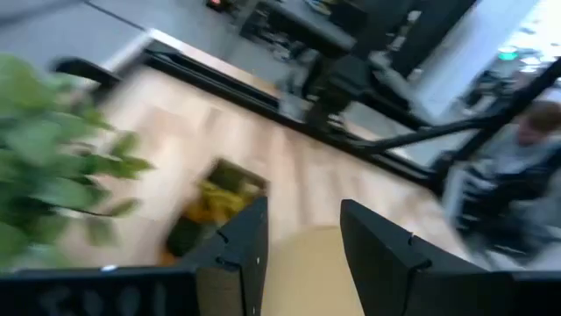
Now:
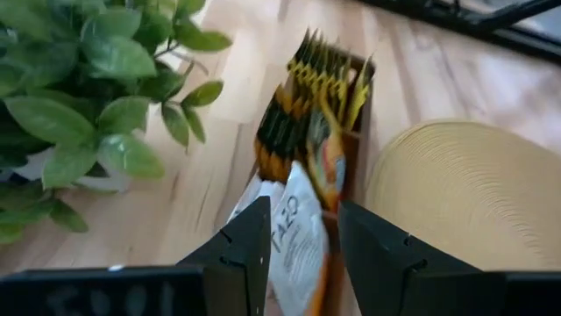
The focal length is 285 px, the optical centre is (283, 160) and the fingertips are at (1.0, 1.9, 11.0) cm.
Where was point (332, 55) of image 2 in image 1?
[238, 173]
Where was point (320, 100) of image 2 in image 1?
[222, 211]
